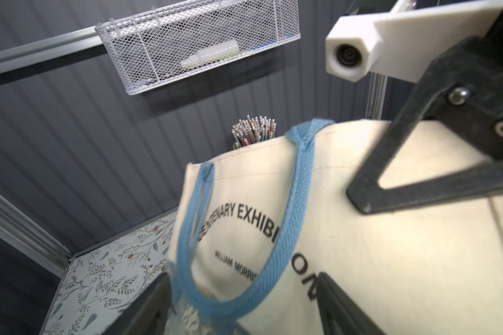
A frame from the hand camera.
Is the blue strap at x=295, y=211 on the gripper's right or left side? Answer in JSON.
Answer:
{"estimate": "right"}
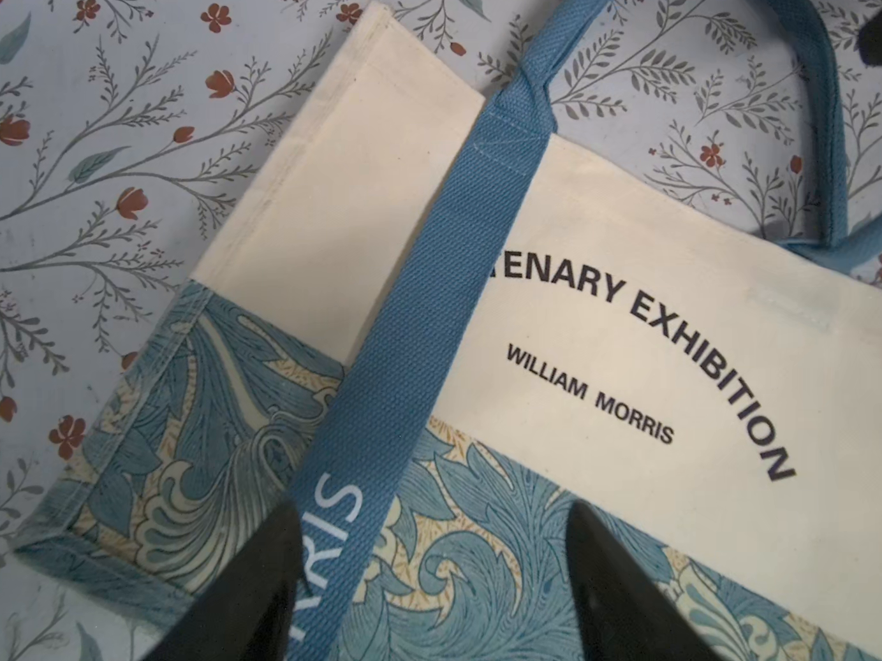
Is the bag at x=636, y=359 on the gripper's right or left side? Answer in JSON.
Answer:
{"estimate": "right"}
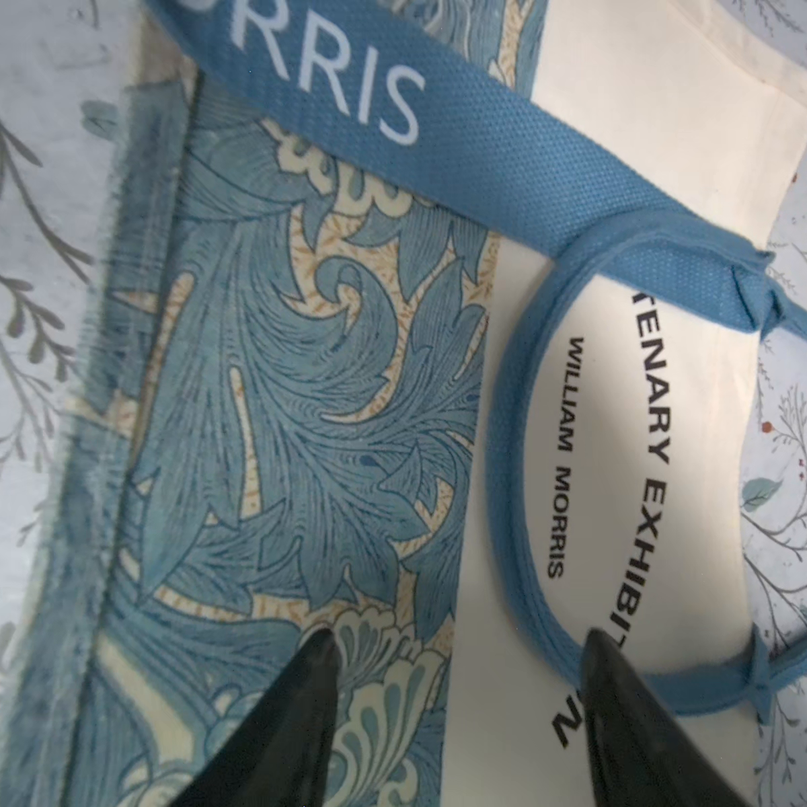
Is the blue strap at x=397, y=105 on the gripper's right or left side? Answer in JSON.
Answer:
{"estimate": "left"}
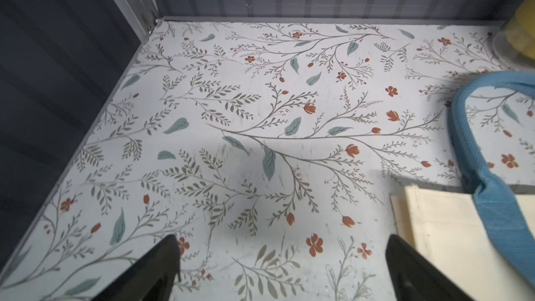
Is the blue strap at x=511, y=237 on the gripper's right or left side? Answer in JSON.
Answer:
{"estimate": "right"}
